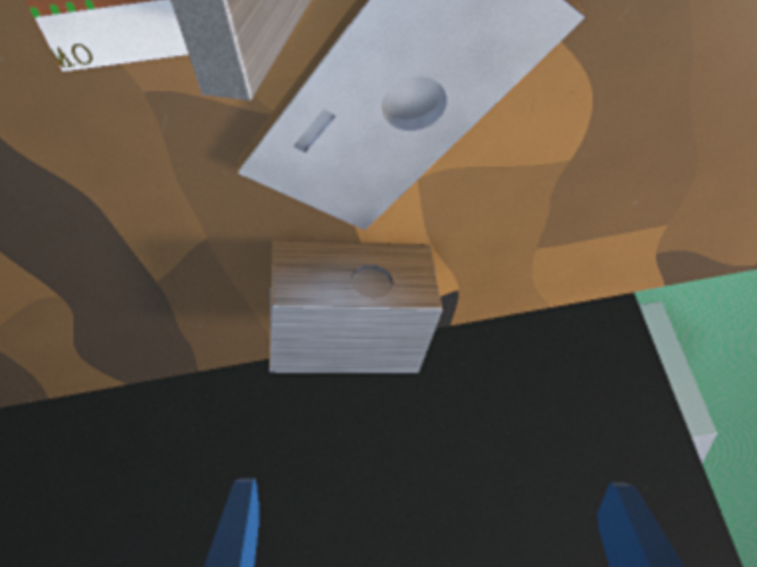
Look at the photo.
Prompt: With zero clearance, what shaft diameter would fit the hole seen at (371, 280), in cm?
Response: 2

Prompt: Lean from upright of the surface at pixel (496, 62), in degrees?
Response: 90

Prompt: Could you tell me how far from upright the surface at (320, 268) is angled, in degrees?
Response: 0

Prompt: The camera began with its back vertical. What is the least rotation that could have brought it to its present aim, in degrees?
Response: 38

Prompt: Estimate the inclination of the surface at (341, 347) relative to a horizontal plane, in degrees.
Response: 0

